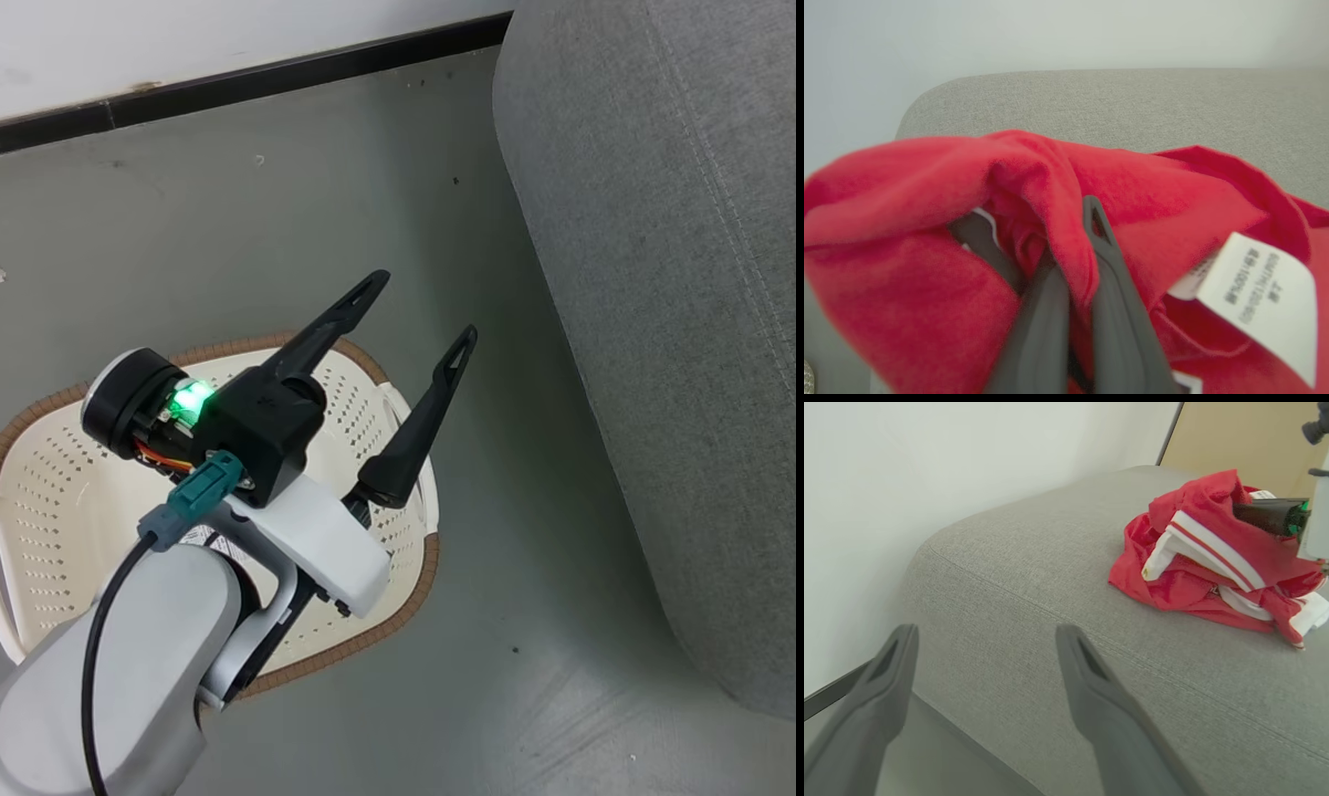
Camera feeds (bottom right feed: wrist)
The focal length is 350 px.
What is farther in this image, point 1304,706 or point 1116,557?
point 1116,557

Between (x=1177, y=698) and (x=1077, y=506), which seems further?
(x=1077, y=506)

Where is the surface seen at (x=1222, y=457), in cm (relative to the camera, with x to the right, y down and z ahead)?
(72.6, -66.5, 177.3)

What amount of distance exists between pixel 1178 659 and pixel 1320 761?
0.122m

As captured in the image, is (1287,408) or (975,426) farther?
(1287,408)

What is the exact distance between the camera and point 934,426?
462mm

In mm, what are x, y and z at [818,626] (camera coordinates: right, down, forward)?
(-346, 40, 439)

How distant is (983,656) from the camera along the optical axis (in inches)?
14.77

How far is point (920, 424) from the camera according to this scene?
438 mm

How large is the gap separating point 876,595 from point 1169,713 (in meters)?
0.441

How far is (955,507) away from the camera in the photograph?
1.939 feet

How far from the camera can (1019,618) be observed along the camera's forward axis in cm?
35.8

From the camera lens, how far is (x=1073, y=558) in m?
0.402

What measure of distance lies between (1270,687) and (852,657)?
55.5 cm

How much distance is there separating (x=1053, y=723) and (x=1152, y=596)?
156 mm

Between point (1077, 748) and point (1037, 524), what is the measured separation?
0.270m

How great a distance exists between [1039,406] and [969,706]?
0.571m

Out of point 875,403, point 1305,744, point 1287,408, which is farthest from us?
point 1287,408

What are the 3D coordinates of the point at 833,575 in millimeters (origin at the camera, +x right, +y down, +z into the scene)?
(-311, -31, 423)

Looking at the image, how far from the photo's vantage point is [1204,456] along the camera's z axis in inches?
70.48

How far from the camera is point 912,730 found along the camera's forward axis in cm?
54.0

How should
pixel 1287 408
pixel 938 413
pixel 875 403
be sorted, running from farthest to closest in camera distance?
pixel 1287 408
pixel 938 413
pixel 875 403

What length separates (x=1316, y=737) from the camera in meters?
0.306
